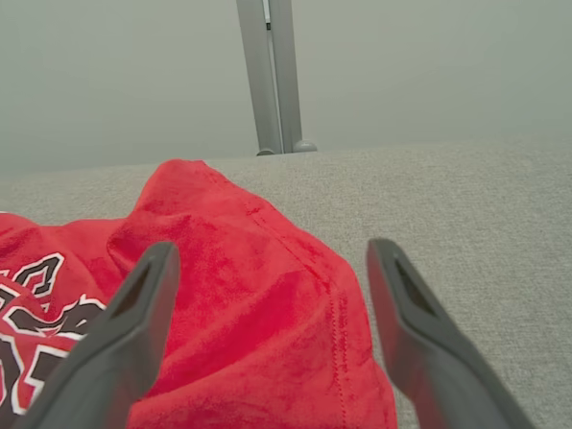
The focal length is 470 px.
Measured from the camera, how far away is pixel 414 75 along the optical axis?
70.1cm

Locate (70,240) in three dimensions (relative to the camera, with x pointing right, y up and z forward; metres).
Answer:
(-0.129, -0.016, 0.276)

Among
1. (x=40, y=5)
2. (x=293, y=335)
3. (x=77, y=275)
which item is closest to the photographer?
(x=293, y=335)

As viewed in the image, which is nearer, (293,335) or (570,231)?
(293,335)

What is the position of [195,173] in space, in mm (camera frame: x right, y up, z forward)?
(-61, 28, 315)

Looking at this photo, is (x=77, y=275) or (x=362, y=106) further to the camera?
(x=362, y=106)

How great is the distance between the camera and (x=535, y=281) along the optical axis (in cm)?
25.8

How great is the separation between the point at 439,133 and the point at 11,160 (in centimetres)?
71.7

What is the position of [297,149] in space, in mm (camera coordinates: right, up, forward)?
(19, 106, 771)

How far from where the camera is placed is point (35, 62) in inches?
27.63

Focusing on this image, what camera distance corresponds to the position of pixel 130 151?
775 mm

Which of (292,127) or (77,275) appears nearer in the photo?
(77,275)

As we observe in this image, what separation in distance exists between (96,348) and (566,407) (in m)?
0.197

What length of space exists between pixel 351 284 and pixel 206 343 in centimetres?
7.4

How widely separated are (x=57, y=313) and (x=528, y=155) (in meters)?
0.362

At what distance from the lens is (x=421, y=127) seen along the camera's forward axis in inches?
29.23

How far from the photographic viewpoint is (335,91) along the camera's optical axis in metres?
0.721

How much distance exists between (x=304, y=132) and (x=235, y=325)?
1.894 ft

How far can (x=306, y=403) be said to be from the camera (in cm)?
18.5

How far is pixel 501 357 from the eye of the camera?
0.718 ft

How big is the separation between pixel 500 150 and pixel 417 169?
79 millimetres

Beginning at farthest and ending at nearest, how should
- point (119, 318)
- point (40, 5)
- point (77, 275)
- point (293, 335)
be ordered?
1. point (40, 5)
2. point (77, 275)
3. point (293, 335)
4. point (119, 318)

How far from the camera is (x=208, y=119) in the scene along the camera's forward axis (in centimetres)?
74.2
